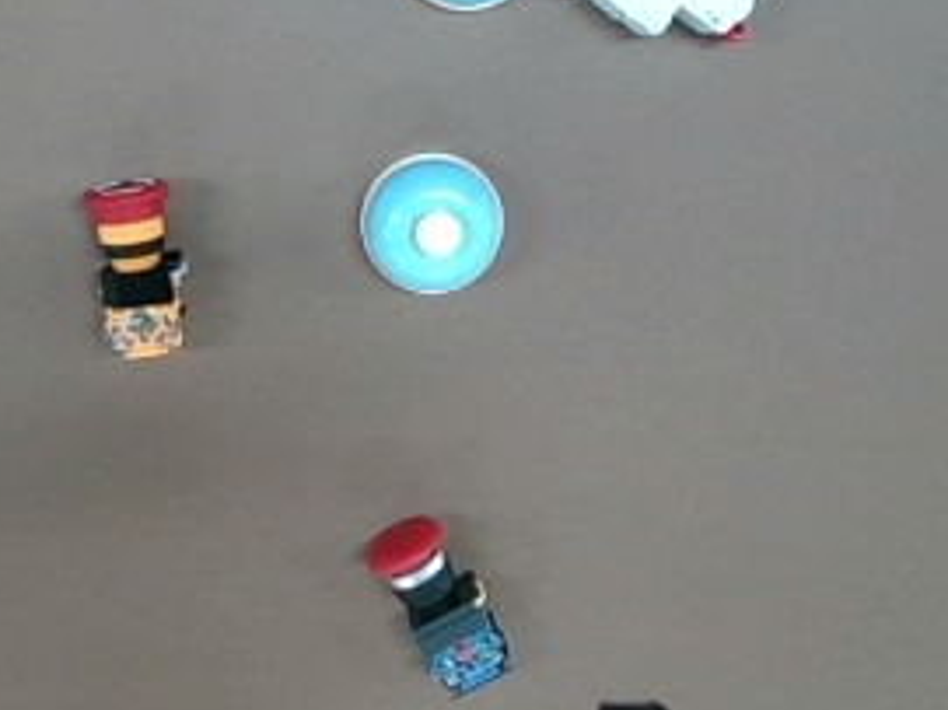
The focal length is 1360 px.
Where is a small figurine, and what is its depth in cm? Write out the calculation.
Pixel: (446, 610)
Edge pixels: (395, 527), (487, 680)
Size in pixels = √((487 - 395)² + (680 - 527)²) = 179 px
Physical size ≈ 8.2 cm
Distance = focal length × physical size / size in pixels = 1360 × 8.2 / 179 = 62.3 cm
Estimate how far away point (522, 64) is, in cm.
61.0
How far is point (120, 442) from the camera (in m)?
0.641
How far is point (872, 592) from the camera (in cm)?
64.2
